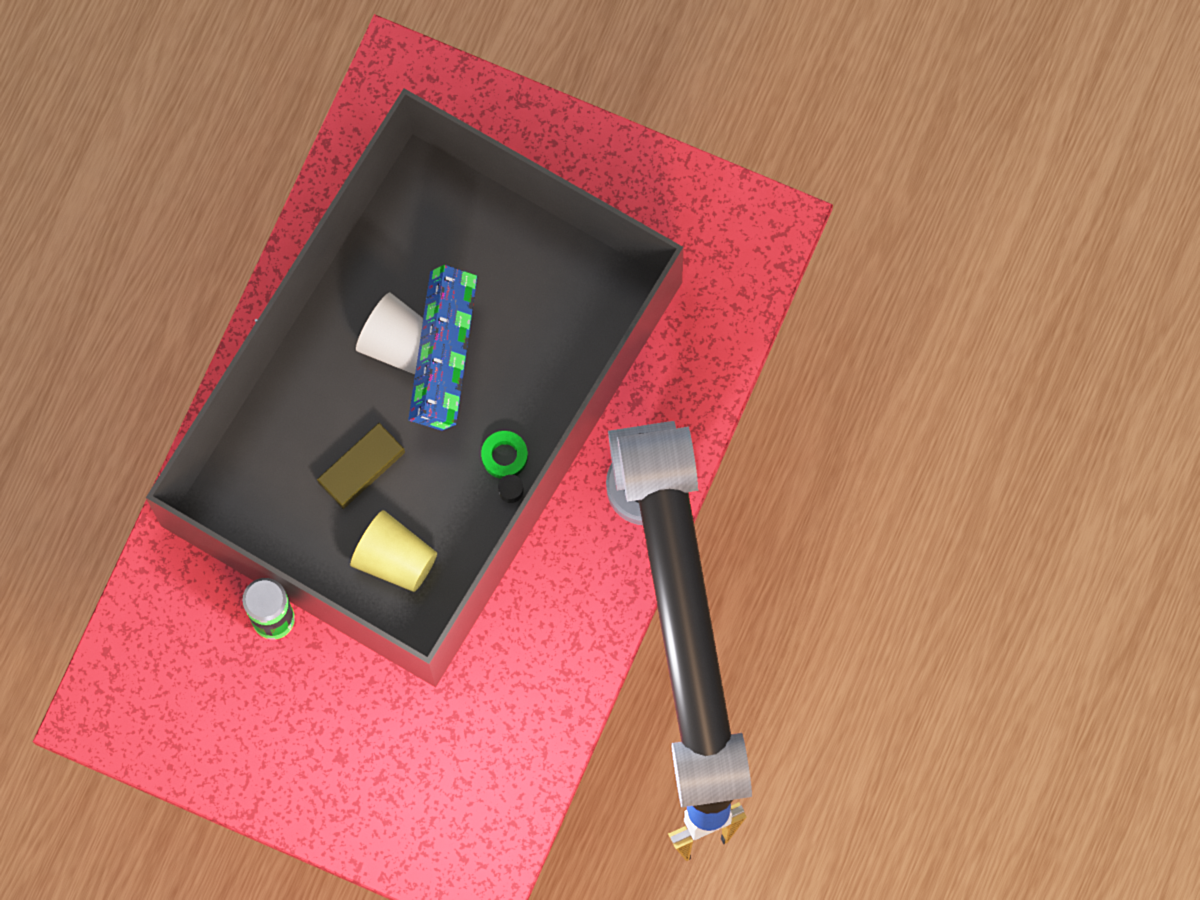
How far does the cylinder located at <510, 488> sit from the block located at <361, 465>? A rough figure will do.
about 0.2 m
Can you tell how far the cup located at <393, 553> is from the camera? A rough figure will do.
about 5.2 m
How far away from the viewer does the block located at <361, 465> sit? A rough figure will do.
about 5.3 m
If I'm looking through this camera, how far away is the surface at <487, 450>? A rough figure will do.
about 5.3 m
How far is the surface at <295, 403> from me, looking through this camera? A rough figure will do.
about 5.3 m
